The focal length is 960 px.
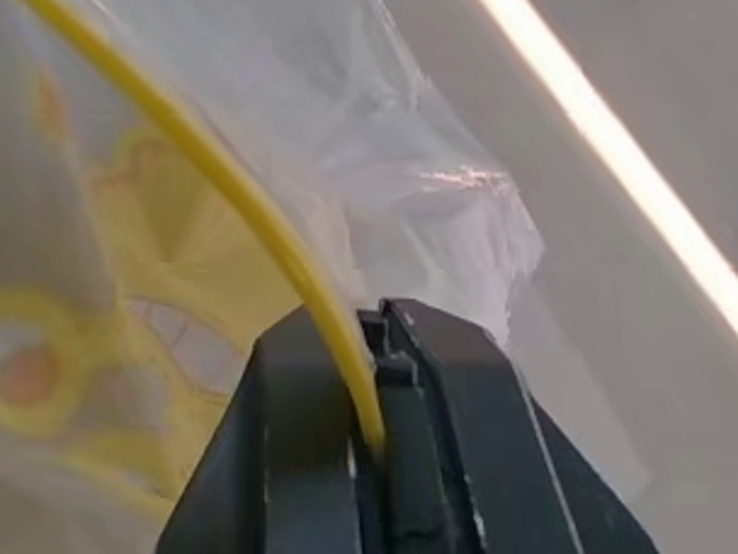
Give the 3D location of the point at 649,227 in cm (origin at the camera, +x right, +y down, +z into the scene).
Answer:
(8.8, -1.6, 31.6)

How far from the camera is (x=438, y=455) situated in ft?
0.229

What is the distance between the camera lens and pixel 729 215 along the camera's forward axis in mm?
356

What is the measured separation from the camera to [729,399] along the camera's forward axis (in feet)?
1.002

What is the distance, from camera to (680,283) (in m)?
0.316

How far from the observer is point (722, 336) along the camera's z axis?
318mm

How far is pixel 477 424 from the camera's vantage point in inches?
2.77

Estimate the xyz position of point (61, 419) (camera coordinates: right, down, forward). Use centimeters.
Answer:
(-4.5, 2.1, 13.8)

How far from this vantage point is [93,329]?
0.479 feet

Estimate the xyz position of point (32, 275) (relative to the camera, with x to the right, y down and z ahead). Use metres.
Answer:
(-0.053, 0.000, 0.145)

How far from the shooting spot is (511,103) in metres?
0.294

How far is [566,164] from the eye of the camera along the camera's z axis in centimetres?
30.0
